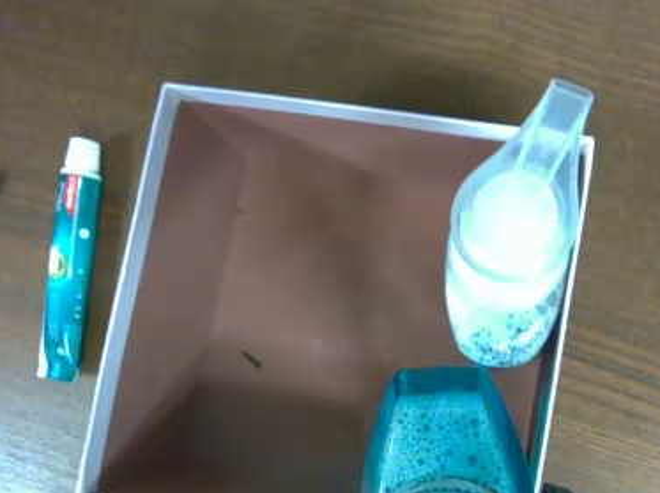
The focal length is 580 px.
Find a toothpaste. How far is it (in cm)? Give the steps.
Location: (80, 182)
Opposite edges: (56, 379), (85, 139)
Size in pixels = √((85 − 56)² + (379 − 139)²) = 242 px
Physical size ≈ 14.6 cm
Depth = focal length × physical size ÷ size in pixels = 580 × 14.6 ÷ 242 = 35.0 cm
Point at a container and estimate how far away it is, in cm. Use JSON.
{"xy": [276, 310], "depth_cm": 33.7}
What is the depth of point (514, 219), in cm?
16.0
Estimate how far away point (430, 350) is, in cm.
32.2
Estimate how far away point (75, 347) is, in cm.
34.4
